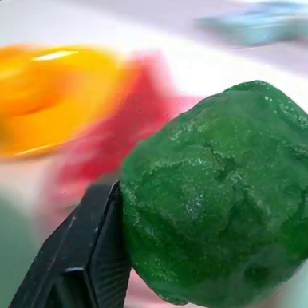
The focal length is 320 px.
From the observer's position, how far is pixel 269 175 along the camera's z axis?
0.06 meters

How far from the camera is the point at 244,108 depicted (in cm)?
7.3

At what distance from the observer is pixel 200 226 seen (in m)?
0.07

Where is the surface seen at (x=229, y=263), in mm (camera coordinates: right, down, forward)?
(16, 24, 66)

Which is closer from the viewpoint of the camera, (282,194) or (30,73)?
(282,194)

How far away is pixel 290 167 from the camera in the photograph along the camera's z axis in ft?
0.22

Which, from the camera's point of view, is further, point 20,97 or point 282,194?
point 20,97

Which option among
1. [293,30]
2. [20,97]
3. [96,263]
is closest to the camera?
[96,263]

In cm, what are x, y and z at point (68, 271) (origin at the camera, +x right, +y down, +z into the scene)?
(-1.6, 2.2, 6.1)

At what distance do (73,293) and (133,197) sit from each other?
0.91 inches

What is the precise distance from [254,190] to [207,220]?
0.46 inches

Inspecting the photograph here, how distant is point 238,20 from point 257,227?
1.565ft

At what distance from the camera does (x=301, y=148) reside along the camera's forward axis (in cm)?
6.8

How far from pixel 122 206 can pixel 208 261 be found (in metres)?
0.03

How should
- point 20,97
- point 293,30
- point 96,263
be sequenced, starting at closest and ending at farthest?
point 96,263 → point 20,97 → point 293,30

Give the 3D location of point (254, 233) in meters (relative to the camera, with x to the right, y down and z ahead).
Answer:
(0.021, 0.016, 0.063)

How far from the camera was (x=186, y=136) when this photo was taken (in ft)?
0.24

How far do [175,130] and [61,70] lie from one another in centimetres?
37.5

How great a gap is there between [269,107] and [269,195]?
0.89 inches

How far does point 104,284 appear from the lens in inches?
2.68

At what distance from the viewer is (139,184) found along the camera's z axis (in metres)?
0.07

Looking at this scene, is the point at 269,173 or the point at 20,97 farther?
the point at 20,97

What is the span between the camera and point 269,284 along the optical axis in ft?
0.23
